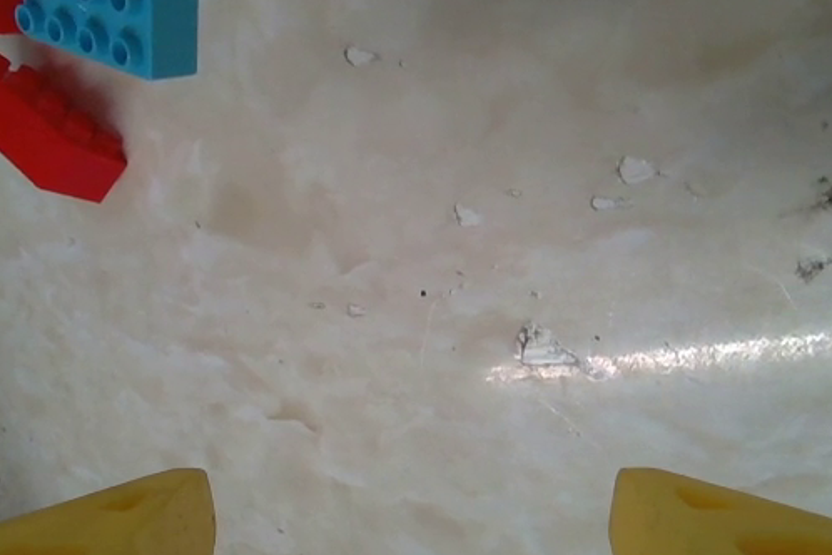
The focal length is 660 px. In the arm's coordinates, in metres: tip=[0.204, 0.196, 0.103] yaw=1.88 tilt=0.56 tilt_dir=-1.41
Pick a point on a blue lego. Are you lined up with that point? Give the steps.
Blue lego: at (104, 7)
Going straight down, the gripper lands at: (605, 274)
Error right in the picture ≈ -0.156 m
Error up in the picture ≈ 0.064 m
Picture right, in the arm's axes = (cos(yaw), sin(yaw)) = (cos(1.88), sin(1.88)) = (-0.304, 0.953)
Picture up, in the arm's axes = (-sin(yaw), cos(yaw)) = (-0.953, -0.304)
Move = error right · picture right + error up · picture up = -0.156 · (-0.304, 0.953) + 0.064 · (-0.953, -0.304) = (-0.014, -0.168) m
Goal = tip + move = (0.204, 0.196) + (-0.014, -0.168) = (0.190, 0.028) m
Distance to move = √((-0.014)² + (-0.168)²) = 0.169 m
Lined up (within 0.02 m)? 0.169 ≥ 0.02, so no
